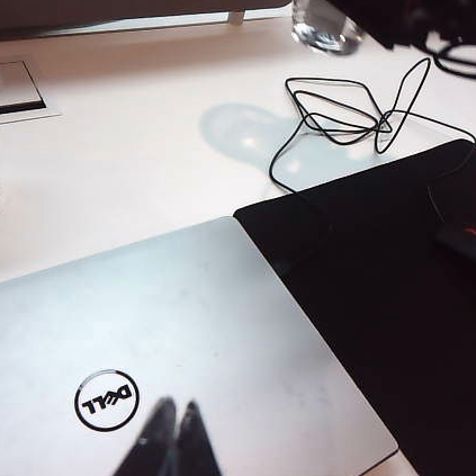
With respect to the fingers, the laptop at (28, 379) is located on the left.
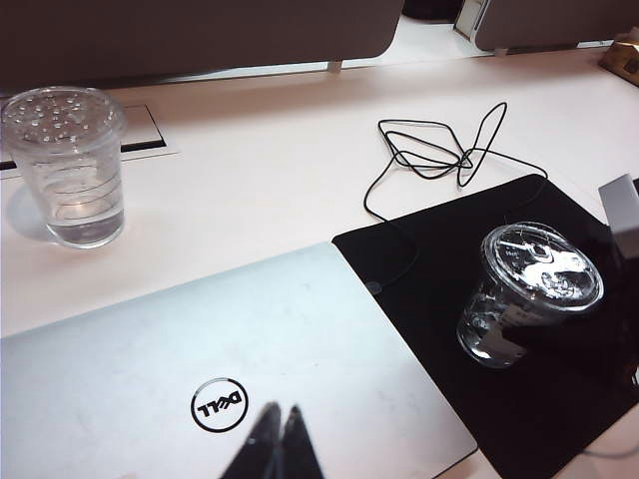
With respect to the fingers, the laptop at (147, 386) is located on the left.
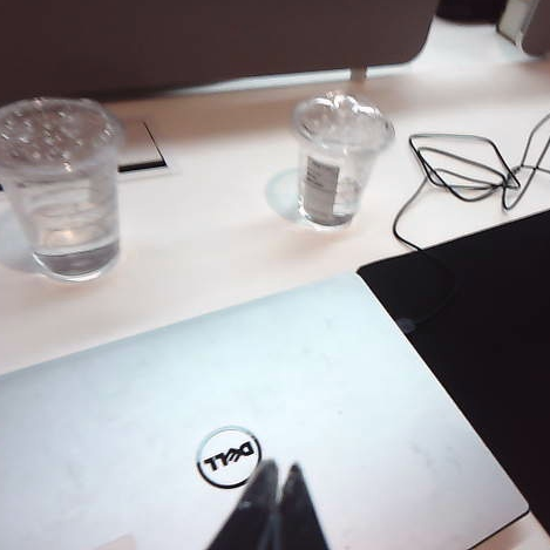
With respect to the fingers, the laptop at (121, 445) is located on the left.
